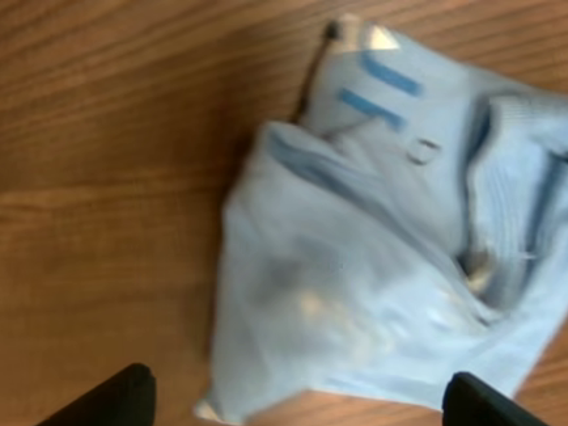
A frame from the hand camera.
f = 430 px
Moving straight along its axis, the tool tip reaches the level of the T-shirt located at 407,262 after 11.6 centimetres.
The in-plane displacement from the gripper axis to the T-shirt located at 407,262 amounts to 5.3 centimetres to the right and 3.3 centimetres down.
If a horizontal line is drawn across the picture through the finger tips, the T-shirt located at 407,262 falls above it.
